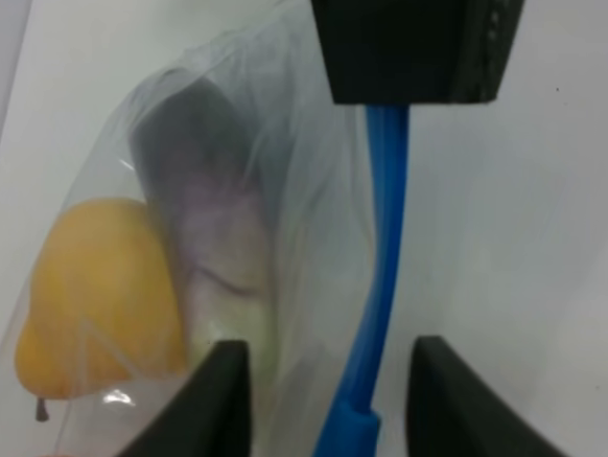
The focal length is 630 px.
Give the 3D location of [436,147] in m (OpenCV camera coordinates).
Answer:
(0.044, -0.027, 0.213)

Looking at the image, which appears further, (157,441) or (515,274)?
(515,274)

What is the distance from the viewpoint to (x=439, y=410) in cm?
9.8

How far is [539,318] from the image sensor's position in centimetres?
18.1

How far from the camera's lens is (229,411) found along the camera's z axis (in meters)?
0.100

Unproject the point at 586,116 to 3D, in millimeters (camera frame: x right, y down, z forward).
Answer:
(83, -33, 186)

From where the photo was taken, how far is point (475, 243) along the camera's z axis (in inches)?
7.72

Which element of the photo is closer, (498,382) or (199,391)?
(199,391)

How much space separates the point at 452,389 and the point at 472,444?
1.4 cm

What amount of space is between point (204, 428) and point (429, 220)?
13.4 cm

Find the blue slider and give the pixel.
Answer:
(348,437)

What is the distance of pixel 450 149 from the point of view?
20.9 centimetres

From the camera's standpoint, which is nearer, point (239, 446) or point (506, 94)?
point (239, 446)

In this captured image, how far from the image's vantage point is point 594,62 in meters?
0.187

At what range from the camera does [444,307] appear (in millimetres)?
199

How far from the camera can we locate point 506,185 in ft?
0.640

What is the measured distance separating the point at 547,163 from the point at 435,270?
1.85 inches

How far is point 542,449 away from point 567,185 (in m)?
0.120
